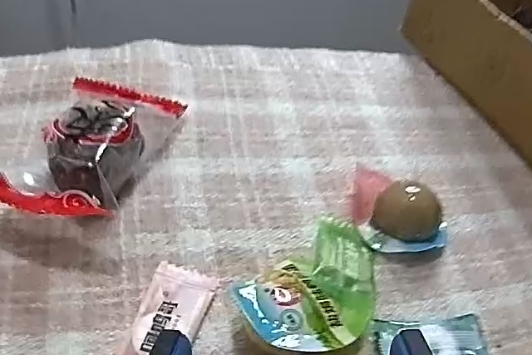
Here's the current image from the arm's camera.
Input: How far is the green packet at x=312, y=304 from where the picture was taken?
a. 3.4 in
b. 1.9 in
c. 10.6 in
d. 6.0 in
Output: d
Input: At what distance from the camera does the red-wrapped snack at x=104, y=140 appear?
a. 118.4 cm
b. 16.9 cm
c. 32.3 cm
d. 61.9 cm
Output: b
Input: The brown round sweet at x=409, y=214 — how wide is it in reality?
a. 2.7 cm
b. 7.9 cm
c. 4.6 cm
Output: a
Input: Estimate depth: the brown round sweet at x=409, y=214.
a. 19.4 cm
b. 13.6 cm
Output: a
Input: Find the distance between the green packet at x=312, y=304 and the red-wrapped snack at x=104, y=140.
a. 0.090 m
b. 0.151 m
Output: a
